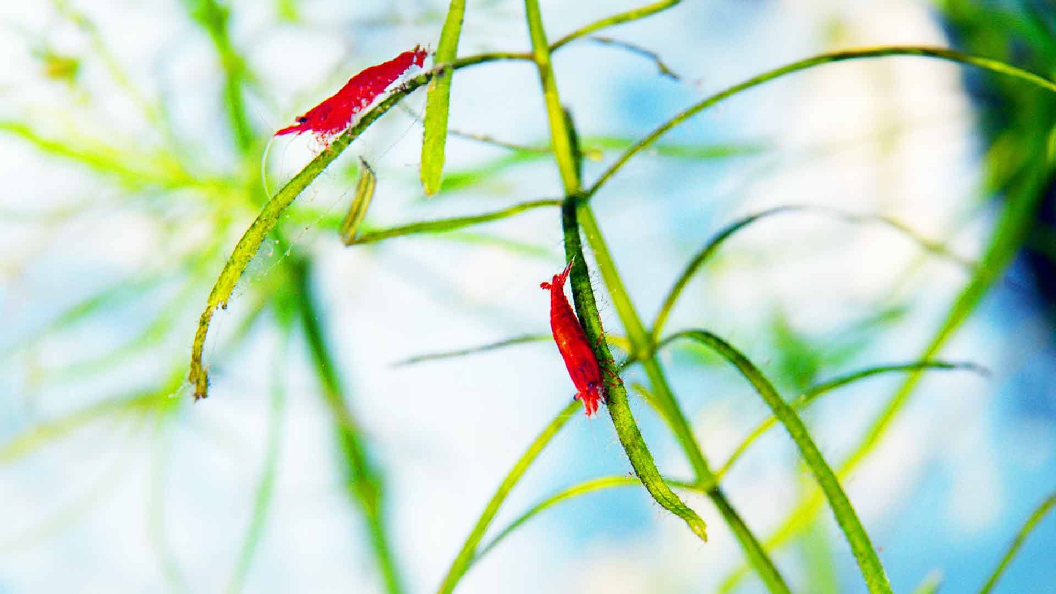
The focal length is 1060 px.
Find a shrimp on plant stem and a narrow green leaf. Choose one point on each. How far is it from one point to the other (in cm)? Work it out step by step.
Shrimp on plant stem: at (347, 100), depth ≈ 11.2 cm
Narrow green leaf: at (285, 201), depth ≈ 10.7 cm
Offset in the image plane ≈ 1.2 cm
Depth offset = 11.2 - 10.7 = 0.5 cm
Total distance = √(offset in the image plane² + depth offset²) = √(1.2² + 0.5²) = 1.3 cm
